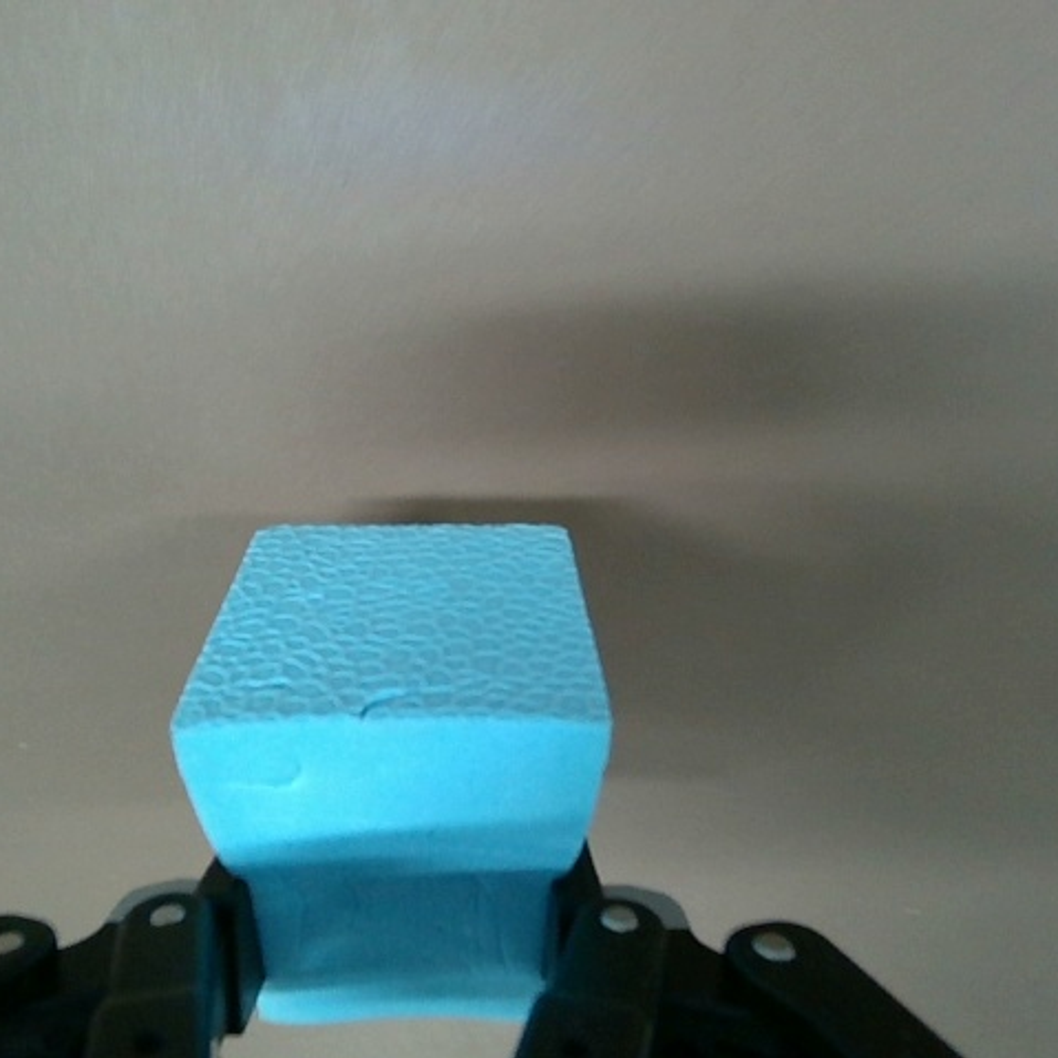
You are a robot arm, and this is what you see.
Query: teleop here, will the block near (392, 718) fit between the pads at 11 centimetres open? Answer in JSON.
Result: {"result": true}
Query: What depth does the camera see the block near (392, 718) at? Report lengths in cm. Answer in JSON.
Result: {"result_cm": 11.2}
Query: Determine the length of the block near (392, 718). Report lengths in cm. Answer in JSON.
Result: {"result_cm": 8.3}
